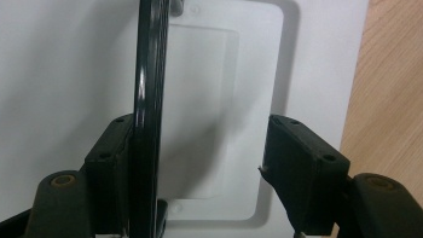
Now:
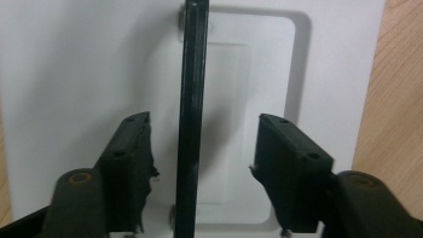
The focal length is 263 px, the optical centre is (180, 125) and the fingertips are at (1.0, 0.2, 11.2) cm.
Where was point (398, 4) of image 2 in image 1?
[379, 1]
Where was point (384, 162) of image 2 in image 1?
[366, 158]
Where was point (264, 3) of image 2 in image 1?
out of view
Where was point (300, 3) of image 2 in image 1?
out of view
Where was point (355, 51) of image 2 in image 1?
[342, 42]
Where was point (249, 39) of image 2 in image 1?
[237, 25]
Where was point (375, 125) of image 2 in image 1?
[358, 119]
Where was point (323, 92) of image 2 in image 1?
[310, 84]
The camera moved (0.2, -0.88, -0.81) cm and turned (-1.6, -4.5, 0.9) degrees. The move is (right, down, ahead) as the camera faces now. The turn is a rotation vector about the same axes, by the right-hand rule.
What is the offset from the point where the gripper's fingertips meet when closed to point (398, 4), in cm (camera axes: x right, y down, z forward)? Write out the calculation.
Same point in image 1: (379, 1)
Lens distortion: small
Corrected for the turn = (379, 1) rotated by (1.6, 4.5, -0.9) degrees = (415, -20)
Shift in y = -20 - 4 = -24 px
Pixels from centre = -20 - 125 = -145 px
Depth = (focal length * move down - pixels from centre * move ahead) / shift = (263 * (-0.88) - (-145) * (-0.81)) / (-24) = (-231.44 - 117.45) / (-24) = -348.89 / (-24) = 14.5 cm
Right of the camera ≈ 12.1 cm
Down from the camera ≈ -6.8 cm
From the fingertips = (right, down, depth) - fingertips = (12.1, -6.8, 14.5) - (1.0, 0.2, 11.2) = (11.1, -7.0, 3.3) cm
Between the fingers? no
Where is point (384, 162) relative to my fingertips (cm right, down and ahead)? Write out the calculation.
Same point in image 1: (366, 158)
Lens distortion: small
Corrected for the turn = (366, 158) rotated by (1.6, 4.5, -0.9) degrees = (399, 149)
Shift in x = 399 - 384 = 15 px
Pixels from centre = 399 - 180 = 219 px
Depth = (focal length * move right - pixels from centre * move ahead) / shift = (263 * 0.2 - 219 * (-0.81)) / 15 = (52.6 - (-177.39)) / 15 = 229.99 / 15 = 15.3 cm
Right of the camera = (x - centre x) * depth / focal length = (384 - 180) * 15.3 / 263 = 11.9 cm
Down from the camera = (y - centre y) * depth / focal length = (162 - 125) * 15.3 / 263 = 2.2 cm
From the fingertips = (right, down, depth) - fingertips = (11.9, 2.2, 15.3) - (1.0, 0.2, 11.2) = (10.9, 2.0, 4.1) cm
Between the fingers? no
